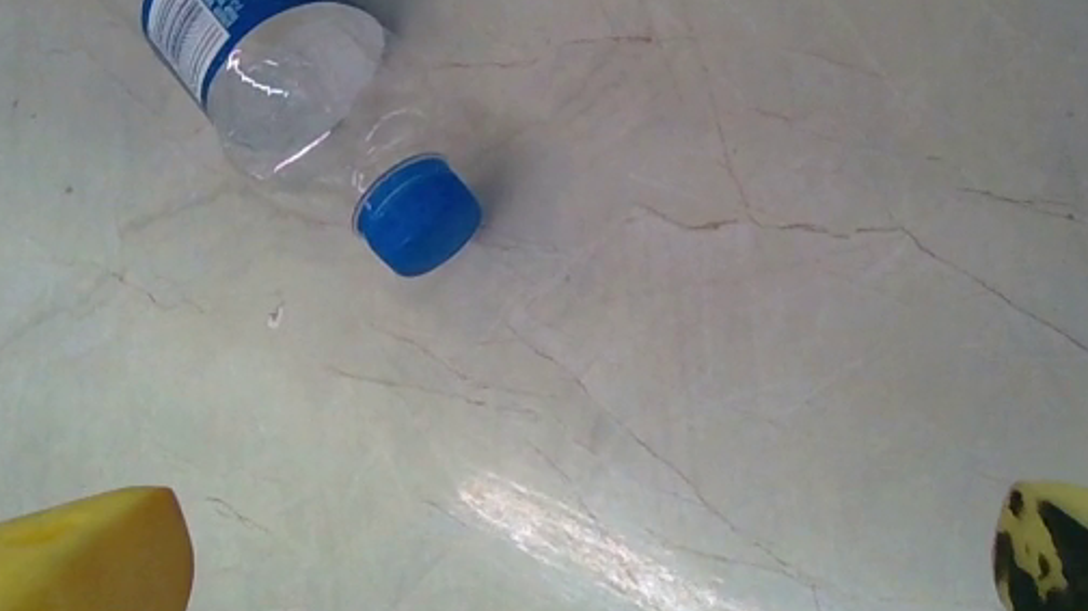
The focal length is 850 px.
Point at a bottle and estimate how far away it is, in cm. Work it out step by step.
Location: (253, 24)
Edges: (214, 123), (356, 7)
Span in the image = √((356 - 214)² + (123 - 7)²) = 183 px
True span ≈ 5.1 cm
Distance = focal length × true span / span in the image = 850 × 5.1 / 183 = 23.7 cm
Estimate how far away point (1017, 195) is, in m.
0.184
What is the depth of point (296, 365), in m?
0.284
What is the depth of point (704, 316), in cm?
21.7
